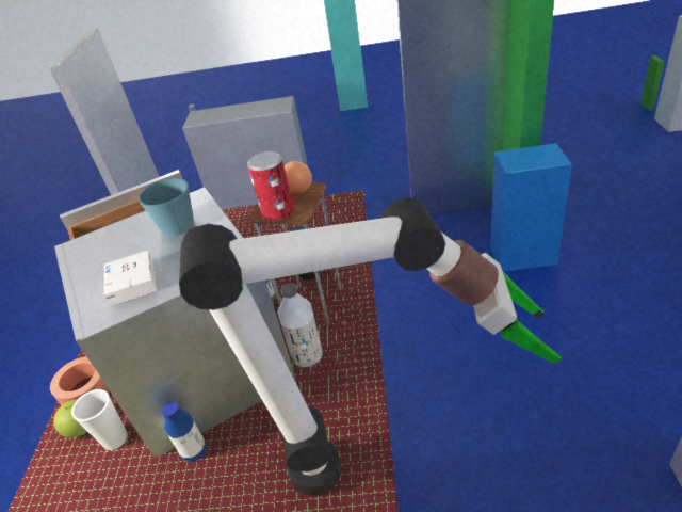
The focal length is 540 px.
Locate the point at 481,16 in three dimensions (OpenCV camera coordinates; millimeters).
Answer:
(604, -1031, 2323)

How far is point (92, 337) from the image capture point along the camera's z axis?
0.828m

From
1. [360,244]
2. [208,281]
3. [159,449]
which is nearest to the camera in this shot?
[208,281]

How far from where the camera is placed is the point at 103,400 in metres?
1.041

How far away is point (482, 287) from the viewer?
2.506 feet

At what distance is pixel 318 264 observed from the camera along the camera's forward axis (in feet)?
2.226

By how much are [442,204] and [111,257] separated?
7.206ft

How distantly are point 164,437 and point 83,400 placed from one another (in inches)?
6.77

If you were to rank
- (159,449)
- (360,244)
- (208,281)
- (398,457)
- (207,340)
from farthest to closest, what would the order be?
(398,457)
(159,449)
(207,340)
(360,244)
(208,281)

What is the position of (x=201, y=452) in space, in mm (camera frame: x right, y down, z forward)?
(-261, 369, 1013)

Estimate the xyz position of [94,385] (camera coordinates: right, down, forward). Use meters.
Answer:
(-0.517, 0.271, 1.130)

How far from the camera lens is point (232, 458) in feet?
3.295

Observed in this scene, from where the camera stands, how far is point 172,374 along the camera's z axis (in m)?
0.944

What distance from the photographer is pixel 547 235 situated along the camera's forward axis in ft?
7.886

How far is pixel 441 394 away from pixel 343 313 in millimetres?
977

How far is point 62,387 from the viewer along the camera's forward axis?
1159 millimetres

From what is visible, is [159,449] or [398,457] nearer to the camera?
[159,449]

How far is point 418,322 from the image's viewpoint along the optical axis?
2.364 m

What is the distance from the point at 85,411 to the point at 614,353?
6.171 ft

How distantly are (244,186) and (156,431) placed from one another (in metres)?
1.998

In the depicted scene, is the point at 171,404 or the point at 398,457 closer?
the point at 171,404

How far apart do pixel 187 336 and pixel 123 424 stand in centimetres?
33.0

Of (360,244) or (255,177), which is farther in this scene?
(255,177)
